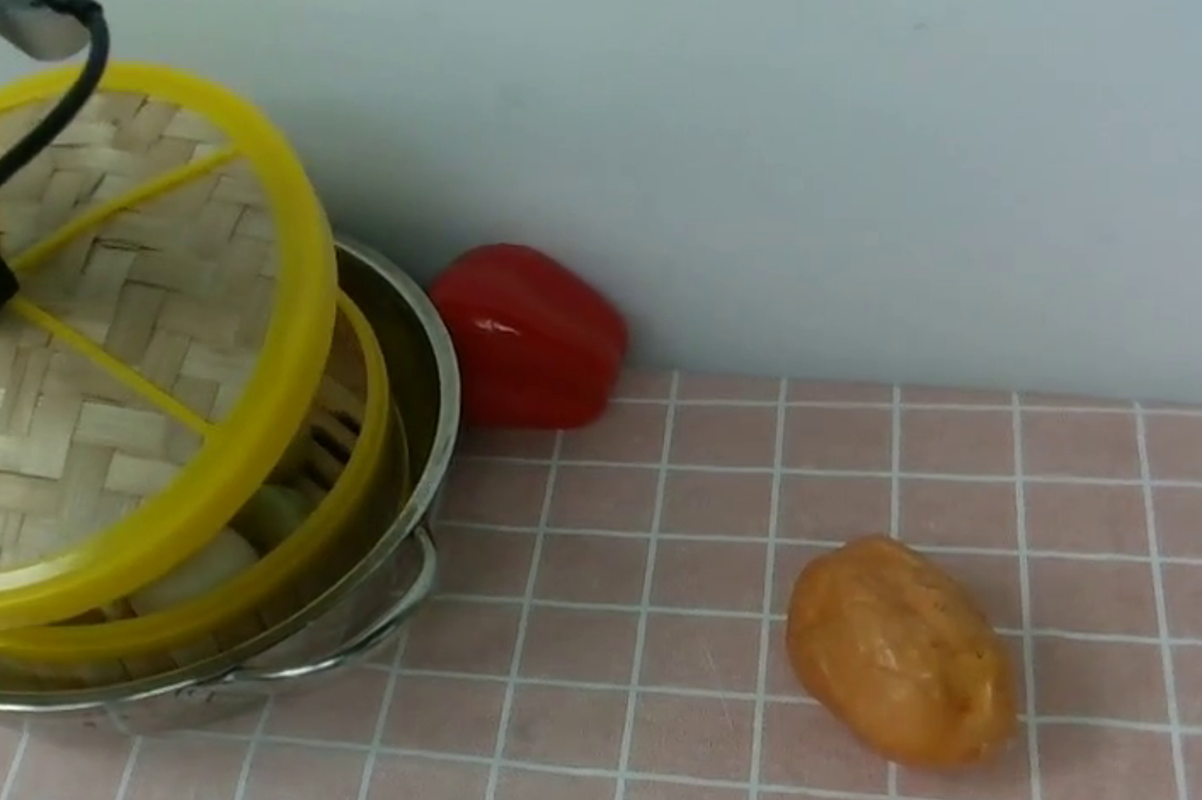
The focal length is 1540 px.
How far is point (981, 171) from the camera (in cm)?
59.9
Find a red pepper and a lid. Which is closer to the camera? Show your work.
Red pepper: at (535, 325), depth ~ 65.4 cm
Lid: at (21, 458), depth ~ 52.5 cm
Comparison: 52.5 < 65.4
Answer: lid
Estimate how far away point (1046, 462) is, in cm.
64.2
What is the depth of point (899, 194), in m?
0.616
